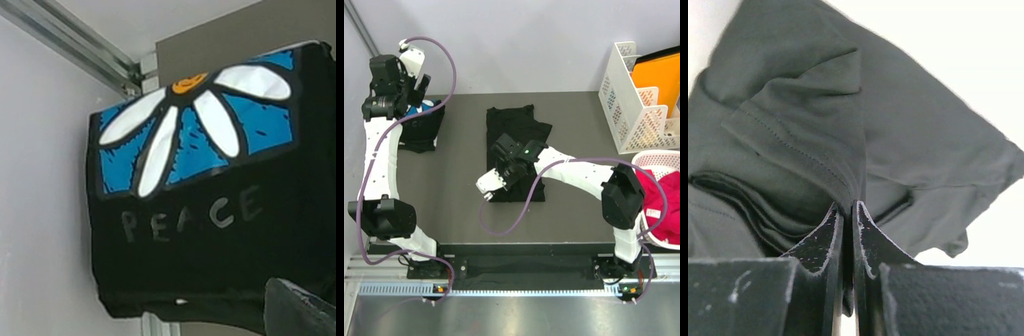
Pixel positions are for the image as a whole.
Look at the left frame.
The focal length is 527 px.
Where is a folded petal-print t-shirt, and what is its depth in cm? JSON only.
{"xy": [219, 198], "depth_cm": 44.2}
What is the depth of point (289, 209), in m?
0.407
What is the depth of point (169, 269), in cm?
47.3
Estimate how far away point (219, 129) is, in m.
0.441
